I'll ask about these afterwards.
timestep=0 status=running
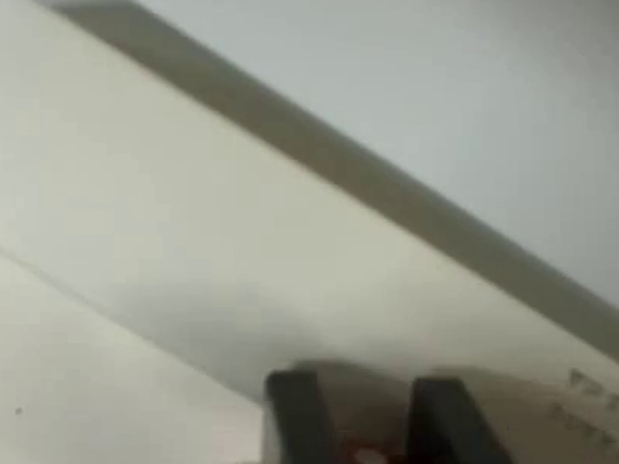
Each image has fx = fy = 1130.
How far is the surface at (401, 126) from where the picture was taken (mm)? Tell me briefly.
It's about 203 mm away.
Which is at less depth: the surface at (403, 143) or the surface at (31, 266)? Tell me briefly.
The nearer one is the surface at (31, 266).
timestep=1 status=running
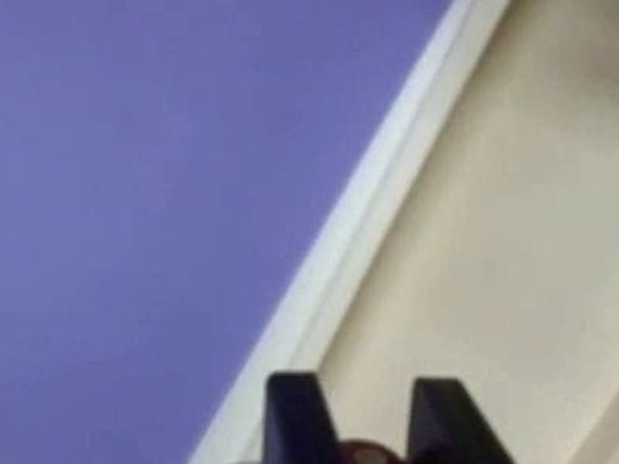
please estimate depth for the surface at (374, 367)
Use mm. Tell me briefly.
Its depth is about 326 mm.
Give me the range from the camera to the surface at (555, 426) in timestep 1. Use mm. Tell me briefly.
328 mm from the camera.
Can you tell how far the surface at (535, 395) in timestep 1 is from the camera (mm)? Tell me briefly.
Its depth is about 325 mm.
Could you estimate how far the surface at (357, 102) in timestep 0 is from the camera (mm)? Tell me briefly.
I'd estimate 201 mm.
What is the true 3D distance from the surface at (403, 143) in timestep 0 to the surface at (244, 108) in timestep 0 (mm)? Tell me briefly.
Estimated: 28 mm.
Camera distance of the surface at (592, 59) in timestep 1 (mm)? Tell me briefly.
290 mm from the camera.
